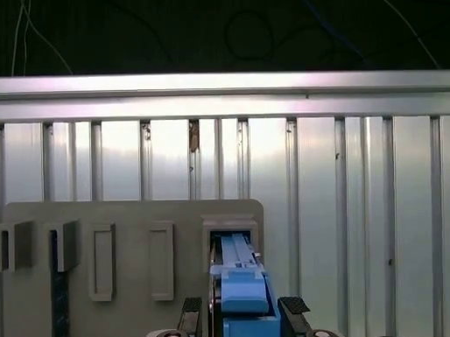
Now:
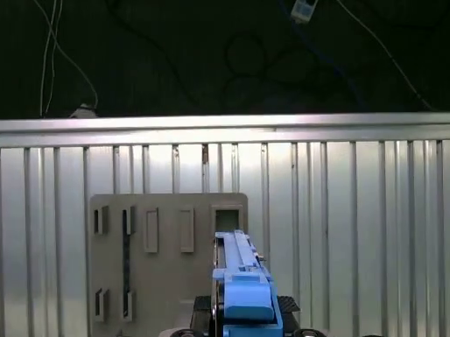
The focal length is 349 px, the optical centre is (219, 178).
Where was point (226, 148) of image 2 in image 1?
[228, 126]
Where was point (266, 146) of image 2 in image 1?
[294, 123]
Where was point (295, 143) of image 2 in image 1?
[341, 118]
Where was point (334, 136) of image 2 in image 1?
[405, 108]
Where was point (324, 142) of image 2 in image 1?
[388, 117]
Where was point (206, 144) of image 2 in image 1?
[195, 120]
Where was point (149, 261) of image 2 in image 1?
[99, 313]
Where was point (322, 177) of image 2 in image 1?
[385, 172]
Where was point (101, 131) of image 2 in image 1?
[27, 100]
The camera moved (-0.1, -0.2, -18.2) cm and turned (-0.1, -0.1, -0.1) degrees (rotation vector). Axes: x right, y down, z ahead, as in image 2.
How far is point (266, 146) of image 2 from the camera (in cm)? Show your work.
Same point in image 1: (294, 123)
Lens distortion: small
With the camera's turn undone = (294, 123) rotated by (0.1, 0.1, 0.1) degrees = (295, 122)
Shift in x = 295 − 266 = 29 px
Pixels from centre = 295 − 219 = 76 px
Depth = (focal length × move right − pixels from centre × move ahead) / shift = (349 × (-0.1) − 76 × (-18.2)) / 29 = (-34.9 − (-1383.2)) / 29 = 1348.3 / 29 = 46.5 cm
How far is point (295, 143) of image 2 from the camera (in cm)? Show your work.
Same point in image 1: (341, 118)
Lens distortion: small
With the camera's turn undone = (341, 118) rotated by (0.1, 0.1, 0.1) degrees = (342, 118)
Shift in x = 342 − 295 = 47 px
Pixels from centre = 342 − 219 = 123 px
Depth = (focal length × move right − pixels from centre × move ahead) / shift = (349 × (-0.1) − 123 × (-18.2)) / 47 = (-34.9 − (-2238.6)) / 47 = 2203.7 / 47 = 46.9 cm
